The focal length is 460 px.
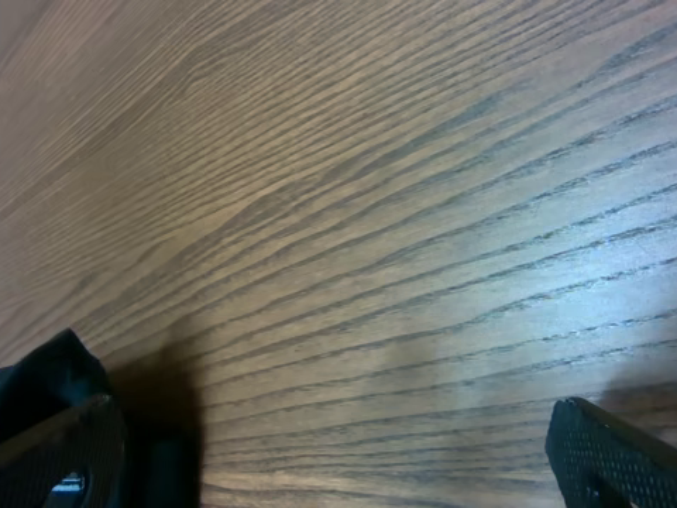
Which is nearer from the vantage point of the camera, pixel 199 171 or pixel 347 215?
pixel 347 215

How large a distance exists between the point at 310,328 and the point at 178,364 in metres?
0.088

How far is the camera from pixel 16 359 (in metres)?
0.346

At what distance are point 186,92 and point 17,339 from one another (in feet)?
0.799

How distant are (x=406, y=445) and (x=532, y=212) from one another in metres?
0.089

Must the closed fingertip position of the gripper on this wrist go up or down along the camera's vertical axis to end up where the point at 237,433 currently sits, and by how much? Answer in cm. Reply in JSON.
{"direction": "down", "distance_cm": 4.7}

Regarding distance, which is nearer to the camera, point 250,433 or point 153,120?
point 250,433

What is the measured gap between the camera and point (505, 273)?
146mm

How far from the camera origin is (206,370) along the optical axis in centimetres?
22.2

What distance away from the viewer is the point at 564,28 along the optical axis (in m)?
0.143

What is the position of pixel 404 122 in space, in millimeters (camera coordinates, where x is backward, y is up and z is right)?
(-173, 50, 25)

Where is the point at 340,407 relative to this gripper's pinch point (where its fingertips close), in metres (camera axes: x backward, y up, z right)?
(-0.081, -0.024, 0.001)

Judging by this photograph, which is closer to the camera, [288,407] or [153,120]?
[288,407]

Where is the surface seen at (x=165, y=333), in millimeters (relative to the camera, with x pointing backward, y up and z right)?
(-243, -42, -92)

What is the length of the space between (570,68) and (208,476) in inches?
8.72

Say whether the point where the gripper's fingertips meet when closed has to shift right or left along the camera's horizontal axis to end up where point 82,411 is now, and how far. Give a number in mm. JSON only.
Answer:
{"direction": "left", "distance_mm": 45}

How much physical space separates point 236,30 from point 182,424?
20.3 centimetres

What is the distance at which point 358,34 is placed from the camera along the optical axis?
19.0cm

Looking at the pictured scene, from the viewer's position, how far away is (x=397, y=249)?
169mm

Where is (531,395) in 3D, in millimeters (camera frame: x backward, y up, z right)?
(-138, -43, 58)

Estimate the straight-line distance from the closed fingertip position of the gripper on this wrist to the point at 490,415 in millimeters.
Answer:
71

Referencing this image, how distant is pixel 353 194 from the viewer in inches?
7.21

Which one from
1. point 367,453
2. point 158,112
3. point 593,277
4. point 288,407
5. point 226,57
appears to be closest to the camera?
point 593,277

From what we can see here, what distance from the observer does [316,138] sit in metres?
0.197

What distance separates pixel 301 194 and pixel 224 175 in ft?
0.170

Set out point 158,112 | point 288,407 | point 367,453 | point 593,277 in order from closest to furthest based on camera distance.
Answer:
point 593,277 < point 367,453 < point 288,407 < point 158,112

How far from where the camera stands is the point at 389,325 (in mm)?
168
